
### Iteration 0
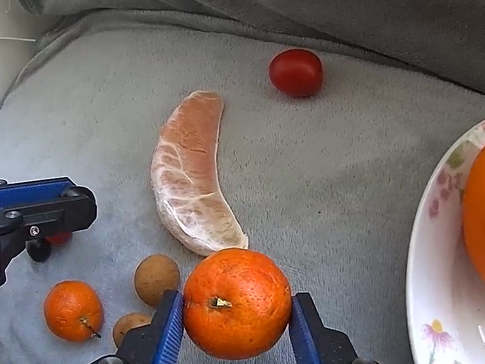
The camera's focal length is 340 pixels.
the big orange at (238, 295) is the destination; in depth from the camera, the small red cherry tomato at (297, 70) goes closer

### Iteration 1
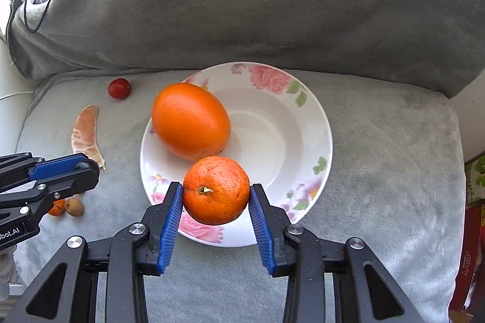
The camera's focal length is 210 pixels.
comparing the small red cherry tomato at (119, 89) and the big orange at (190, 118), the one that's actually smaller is the small red cherry tomato.
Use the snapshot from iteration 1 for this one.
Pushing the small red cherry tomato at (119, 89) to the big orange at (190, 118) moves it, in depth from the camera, closer
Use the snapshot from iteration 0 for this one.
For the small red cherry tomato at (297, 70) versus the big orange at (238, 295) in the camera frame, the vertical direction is up.
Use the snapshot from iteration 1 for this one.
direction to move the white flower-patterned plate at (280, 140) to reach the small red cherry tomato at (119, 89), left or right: left
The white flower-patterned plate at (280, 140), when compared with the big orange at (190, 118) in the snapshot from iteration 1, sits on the right.
